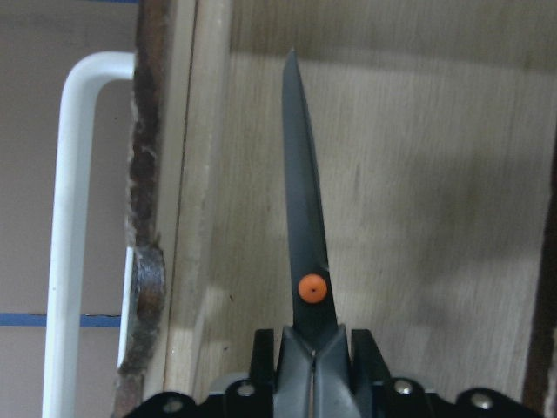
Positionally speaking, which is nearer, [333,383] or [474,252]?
[333,383]

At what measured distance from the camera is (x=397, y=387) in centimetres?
11.3

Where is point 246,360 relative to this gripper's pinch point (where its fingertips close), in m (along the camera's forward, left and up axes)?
(0.039, 0.030, -0.017)

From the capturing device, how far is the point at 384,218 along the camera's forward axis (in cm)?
19.7

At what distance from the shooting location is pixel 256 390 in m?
0.112

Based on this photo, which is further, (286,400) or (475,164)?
(475,164)

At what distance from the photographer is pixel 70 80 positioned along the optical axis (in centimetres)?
14.7

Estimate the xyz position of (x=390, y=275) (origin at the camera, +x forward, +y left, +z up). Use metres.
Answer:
(0.200, -0.054, -0.034)

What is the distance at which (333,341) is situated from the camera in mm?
141

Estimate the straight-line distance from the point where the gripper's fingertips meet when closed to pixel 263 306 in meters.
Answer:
0.044

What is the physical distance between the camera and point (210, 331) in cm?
19.5

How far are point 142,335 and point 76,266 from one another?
43mm

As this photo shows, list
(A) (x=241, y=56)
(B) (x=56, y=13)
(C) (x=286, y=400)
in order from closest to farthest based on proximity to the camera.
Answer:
(C) (x=286, y=400)
(A) (x=241, y=56)
(B) (x=56, y=13)

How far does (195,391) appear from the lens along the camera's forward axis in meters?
0.196

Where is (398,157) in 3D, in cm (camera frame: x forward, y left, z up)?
(19.5, -5.6, 2.5)

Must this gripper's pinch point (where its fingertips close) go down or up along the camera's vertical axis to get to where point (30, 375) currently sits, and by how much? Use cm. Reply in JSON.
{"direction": "down", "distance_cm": 7.3}

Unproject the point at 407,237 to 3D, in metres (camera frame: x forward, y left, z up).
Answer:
(0.199, -0.062, -0.014)

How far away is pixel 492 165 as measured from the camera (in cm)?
19.9

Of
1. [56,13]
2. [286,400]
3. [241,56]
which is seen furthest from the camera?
[56,13]

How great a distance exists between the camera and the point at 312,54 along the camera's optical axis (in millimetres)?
187

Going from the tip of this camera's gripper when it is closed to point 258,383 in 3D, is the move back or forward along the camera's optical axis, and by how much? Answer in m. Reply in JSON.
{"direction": "back", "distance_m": 0.044}

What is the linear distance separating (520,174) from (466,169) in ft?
0.094

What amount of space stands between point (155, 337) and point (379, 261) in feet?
0.365

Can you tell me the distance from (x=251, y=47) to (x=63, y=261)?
0.394 feet

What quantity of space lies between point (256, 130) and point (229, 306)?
85 mm

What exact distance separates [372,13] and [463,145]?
7.7cm

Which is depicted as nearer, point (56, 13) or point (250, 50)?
point (250, 50)
